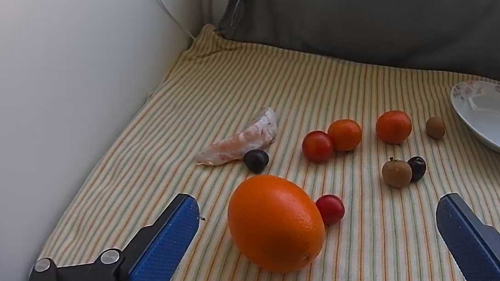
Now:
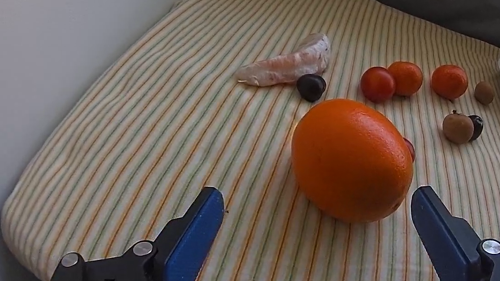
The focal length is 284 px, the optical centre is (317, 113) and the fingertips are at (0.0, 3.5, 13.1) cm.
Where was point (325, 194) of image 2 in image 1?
[248, 252]
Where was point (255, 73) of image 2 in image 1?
[209, 156]
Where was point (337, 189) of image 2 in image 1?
[253, 248]
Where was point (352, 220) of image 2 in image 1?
[276, 270]
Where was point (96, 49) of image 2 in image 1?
[87, 146]
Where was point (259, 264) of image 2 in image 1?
out of view
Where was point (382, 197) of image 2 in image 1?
[289, 253]
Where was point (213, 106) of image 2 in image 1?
[179, 187]
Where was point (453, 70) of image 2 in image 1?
[393, 116]
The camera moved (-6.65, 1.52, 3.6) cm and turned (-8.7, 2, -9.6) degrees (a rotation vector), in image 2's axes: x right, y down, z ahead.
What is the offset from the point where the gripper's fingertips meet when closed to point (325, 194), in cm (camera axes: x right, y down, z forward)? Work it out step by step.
In image 1: (248, 252)
Lens distortion: too large to triangulate
Depth by eye ≈ 13.5 cm
Right of the camera ≈ 0.4 cm
Down from the camera ≈ 4.0 cm
Offset = (right, down, depth) - fingertips = (0.4, 4.0, 13.5) - (0.0, 3.5, 13.1) = (0.4, 0.5, 0.4) cm
Between the fingers? yes
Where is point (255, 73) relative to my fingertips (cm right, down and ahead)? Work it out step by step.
In image 1: (209, 156)
Lens distortion: too large to triangulate
Depth by eye ≈ 22.1 cm
Right of the camera = (x - centre x) * depth / focal length = (255 - 317) * 22.1 / 284 = -4.8 cm
Down from the camera = (y - centre y) * depth / focal length = (73 - 113) * 22.1 / 284 = -3.1 cm
Offset = (right, down, depth) - fingertips = (-4.8, -3.1, 22.1) - (0.0, 3.5, 13.1) = (-4.8, -6.6, 9.0) cm
Between the fingers? no
